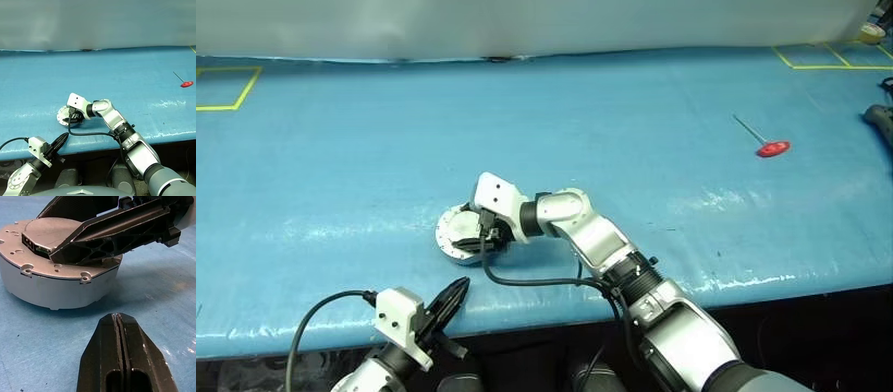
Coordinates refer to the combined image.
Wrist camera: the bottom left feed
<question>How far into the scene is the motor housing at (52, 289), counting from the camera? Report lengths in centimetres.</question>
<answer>approx. 11.8 cm</answer>
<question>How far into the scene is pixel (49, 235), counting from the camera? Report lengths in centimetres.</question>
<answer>approx. 13.0 cm</answer>
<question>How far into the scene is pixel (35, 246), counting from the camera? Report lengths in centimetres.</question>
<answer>approx. 12.2 cm</answer>
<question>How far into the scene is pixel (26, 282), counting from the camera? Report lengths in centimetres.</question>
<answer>approx. 11.8 cm</answer>
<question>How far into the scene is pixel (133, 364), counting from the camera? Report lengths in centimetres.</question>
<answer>approx. 6.0 cm</answer>
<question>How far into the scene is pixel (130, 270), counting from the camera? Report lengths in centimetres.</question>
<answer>approx. 22.6 cm</answer>
